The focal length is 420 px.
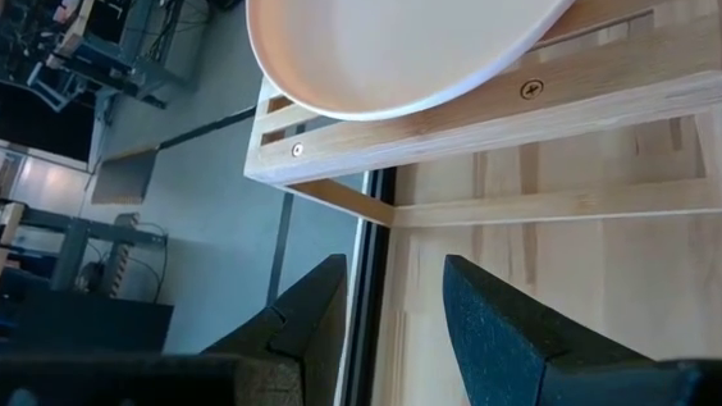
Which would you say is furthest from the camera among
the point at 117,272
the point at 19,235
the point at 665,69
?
the point at 117,272

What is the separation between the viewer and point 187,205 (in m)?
2.686

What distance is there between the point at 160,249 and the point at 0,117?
223.6cm

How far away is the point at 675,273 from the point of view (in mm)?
248

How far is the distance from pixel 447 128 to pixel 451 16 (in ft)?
0.191

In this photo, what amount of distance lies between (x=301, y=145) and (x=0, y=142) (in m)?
4.664

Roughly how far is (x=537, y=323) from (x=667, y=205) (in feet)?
0.804

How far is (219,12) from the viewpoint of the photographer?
3307 millimetres

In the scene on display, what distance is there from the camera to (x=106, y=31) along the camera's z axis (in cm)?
294.8

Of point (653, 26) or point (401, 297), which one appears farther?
point (401, 297)

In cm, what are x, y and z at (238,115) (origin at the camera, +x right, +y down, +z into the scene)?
(-75.9, -54.0, 257.1)

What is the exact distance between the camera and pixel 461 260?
0.103 metres

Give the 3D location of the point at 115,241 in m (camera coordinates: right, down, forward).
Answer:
(-1.615, 0.253, 2.715)

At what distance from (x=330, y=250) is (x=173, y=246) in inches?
57.92

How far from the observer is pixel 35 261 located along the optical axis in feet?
8.986

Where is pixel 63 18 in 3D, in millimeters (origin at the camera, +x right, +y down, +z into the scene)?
(-2134, -1321, 2940)

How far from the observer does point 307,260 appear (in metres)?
1.754

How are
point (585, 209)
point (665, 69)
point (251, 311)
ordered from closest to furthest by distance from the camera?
point (665, 69) → point (585, 209) → point (251, 311)

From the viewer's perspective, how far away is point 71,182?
4091 mm

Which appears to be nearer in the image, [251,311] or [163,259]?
[251,311]

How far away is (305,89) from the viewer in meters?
0.230

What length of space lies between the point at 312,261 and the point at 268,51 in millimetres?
1539

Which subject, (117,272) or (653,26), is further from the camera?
(117,272)
